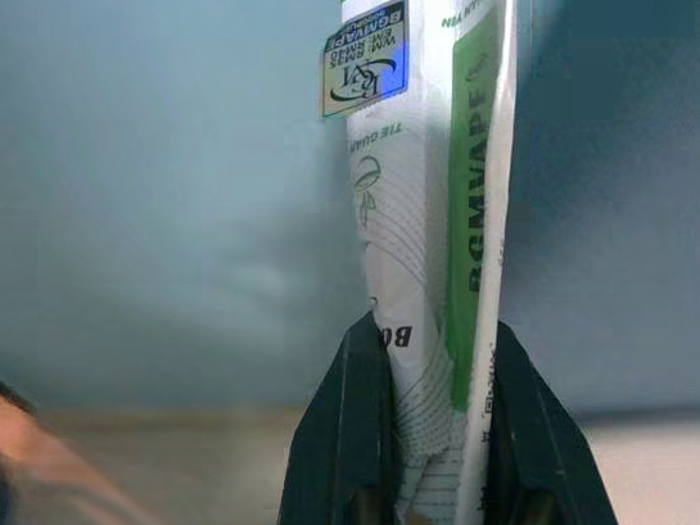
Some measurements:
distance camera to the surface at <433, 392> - 3.1 inches.
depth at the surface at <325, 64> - 4.2 inches.
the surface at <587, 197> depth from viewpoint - 9.9 inches.
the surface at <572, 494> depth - 2.5 inches.
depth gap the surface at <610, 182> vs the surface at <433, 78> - 5.9 inches.
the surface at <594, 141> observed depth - 8.9 inches.
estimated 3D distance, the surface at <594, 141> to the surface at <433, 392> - 7.5 inches.
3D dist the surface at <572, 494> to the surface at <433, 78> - 2.7 inches.
